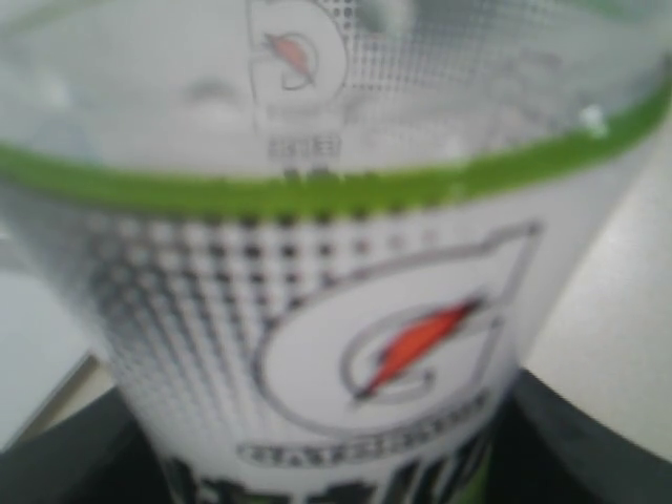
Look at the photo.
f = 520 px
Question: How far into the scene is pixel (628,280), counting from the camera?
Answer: About 8.3 inches.

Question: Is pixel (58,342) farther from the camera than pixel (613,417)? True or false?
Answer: True.

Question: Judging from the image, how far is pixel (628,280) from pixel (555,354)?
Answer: About 2.0 inches.

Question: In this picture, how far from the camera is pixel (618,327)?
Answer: About 7.6 inches.

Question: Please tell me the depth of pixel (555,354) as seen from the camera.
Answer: About 7.4 inches.

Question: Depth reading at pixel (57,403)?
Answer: About 8.0 inches.

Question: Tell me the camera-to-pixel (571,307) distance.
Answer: About 8.1 inches.

